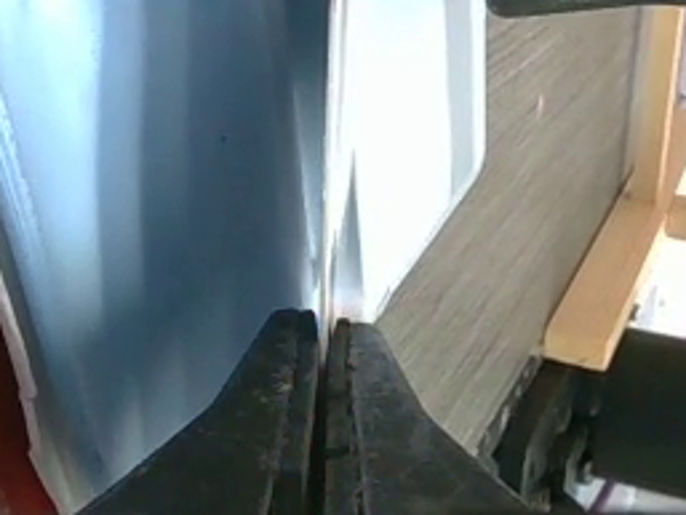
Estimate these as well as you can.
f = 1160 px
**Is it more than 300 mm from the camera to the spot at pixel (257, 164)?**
No.

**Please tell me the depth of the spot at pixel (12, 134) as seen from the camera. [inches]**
4.3 in.

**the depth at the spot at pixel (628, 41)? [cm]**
47.5 cm.

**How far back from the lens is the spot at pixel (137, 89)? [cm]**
12.9 cm.

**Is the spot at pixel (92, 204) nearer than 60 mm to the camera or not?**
No.

